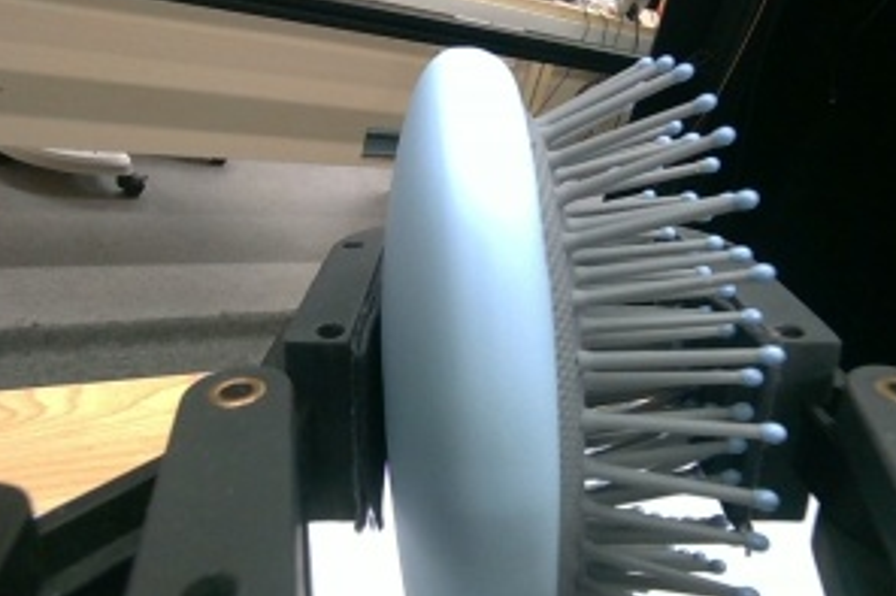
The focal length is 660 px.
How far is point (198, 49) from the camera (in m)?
1.152
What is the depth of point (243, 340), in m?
1.316
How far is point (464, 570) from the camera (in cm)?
6.8
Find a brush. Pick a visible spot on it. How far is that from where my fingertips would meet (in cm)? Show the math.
Where the fingertips would meet: at (524, 280), depth ≈ 11.2 cm
Brush: at (510, 210), depth ≈ 7.2 cm
Ahead = object depth − fingertip depth = 7.2 − 11.2 = -4.0 cm
Right of the fingertips ≈ -0.5 cm
Down from the fingertips ≈ -1.0 cm
Total distance = √(ahead² + right² + down²) = √((-4.0)² + (-0.5)² + (-1.0)²) = 4.2 cm
